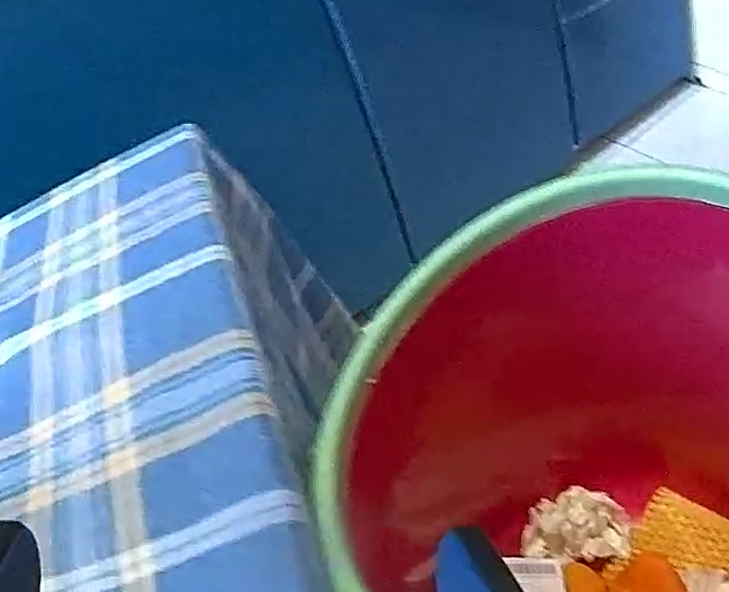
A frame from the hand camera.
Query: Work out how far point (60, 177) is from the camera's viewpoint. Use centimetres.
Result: 68.2 cm
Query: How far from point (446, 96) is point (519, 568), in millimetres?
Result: 700 mm
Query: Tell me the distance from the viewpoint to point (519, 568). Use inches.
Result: 15.4 in
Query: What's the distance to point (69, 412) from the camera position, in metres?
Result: 0.273 m
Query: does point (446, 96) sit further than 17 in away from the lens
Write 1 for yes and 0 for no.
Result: 1
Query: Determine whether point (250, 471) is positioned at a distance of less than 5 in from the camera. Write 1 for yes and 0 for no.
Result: 0
